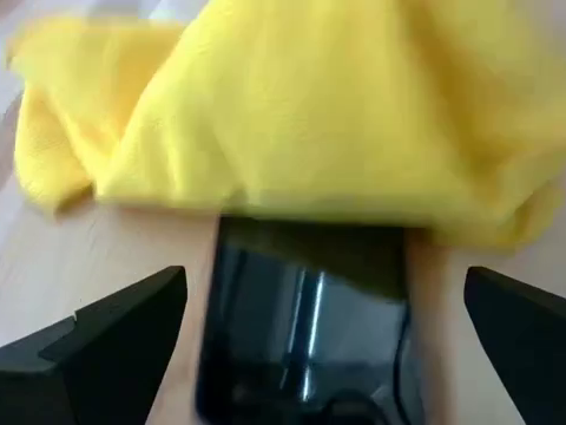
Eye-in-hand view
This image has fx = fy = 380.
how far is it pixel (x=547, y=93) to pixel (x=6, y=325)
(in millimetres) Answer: 202 mm.
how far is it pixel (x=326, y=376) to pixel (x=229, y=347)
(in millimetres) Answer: 34 mm.
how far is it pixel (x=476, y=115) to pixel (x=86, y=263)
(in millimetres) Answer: 154 mm.
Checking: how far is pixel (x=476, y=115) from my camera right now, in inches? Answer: 4.6 in.
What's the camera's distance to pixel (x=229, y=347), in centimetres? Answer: 13.2 cm.
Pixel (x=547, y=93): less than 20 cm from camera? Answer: Yes.
